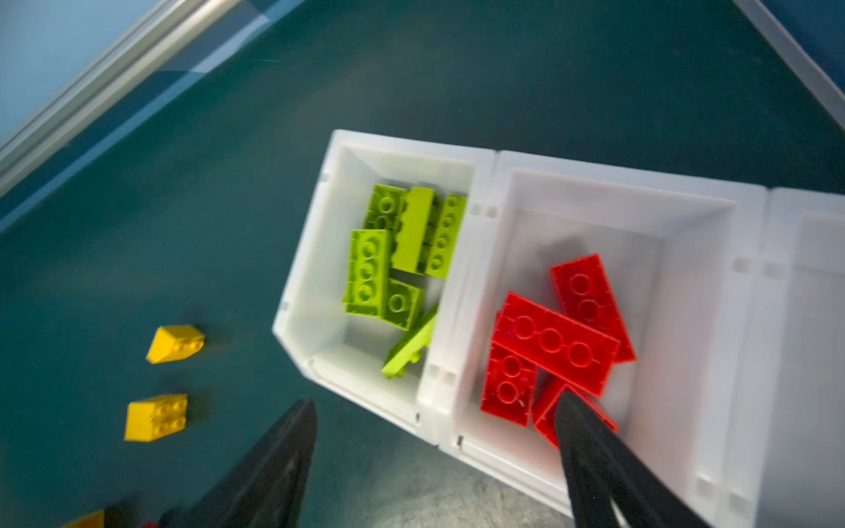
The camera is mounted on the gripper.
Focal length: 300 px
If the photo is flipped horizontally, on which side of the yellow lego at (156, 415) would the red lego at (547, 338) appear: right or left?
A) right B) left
B
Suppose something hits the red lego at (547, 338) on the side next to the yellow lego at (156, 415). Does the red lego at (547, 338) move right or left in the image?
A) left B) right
B
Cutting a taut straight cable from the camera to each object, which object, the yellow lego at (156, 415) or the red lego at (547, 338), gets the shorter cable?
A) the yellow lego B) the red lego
B
